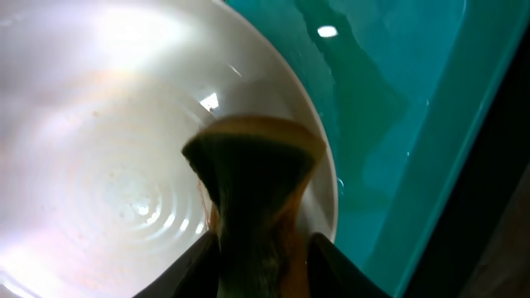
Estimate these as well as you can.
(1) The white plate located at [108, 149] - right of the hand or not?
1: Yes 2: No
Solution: 2
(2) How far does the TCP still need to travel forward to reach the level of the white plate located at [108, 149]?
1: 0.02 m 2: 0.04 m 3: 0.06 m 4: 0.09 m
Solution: 2
